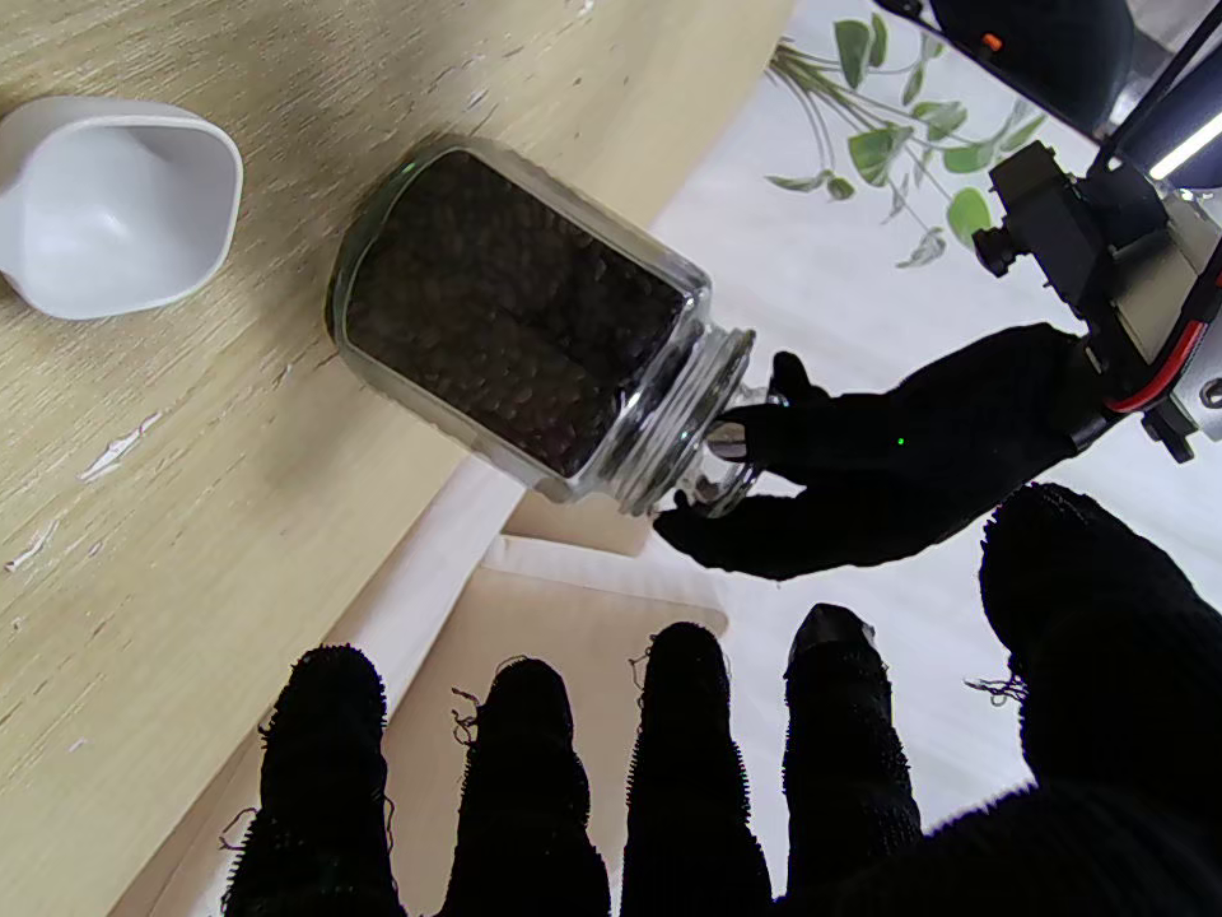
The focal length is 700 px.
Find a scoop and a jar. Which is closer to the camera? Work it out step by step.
Scoop: at (99, 210), depth ≈ 14.0 cm
Jar: at (505, 320), depth ≈ 25.2 cm
Compare the depths: 14.0 < 25.2
Closer: scoop
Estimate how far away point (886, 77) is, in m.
0.993
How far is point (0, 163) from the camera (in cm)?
11.9
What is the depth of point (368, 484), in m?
0.430
